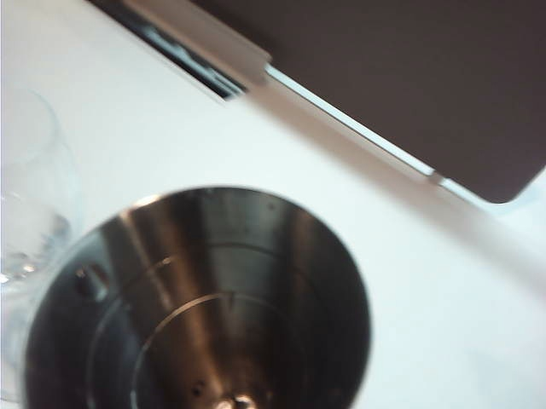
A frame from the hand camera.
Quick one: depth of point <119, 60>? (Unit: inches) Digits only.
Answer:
22.7
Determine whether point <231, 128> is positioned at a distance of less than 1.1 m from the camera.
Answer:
Yes
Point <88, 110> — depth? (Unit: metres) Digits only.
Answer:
0.482
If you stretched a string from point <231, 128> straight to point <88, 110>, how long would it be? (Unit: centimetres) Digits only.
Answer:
18.2
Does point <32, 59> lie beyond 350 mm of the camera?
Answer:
Yes
